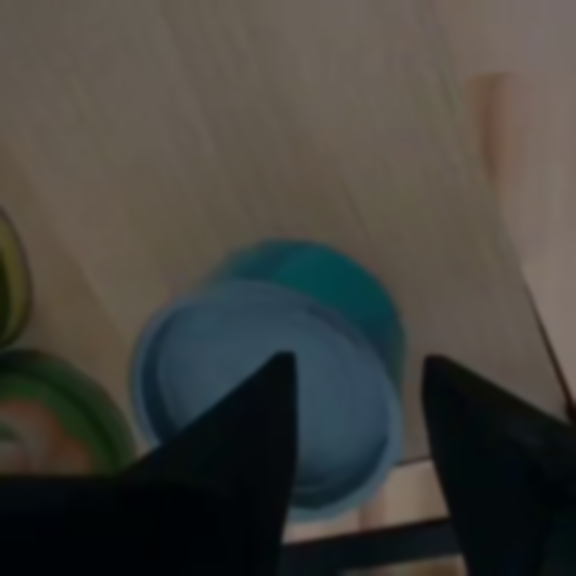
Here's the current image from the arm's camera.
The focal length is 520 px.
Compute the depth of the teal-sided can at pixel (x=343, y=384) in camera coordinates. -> 12 cm
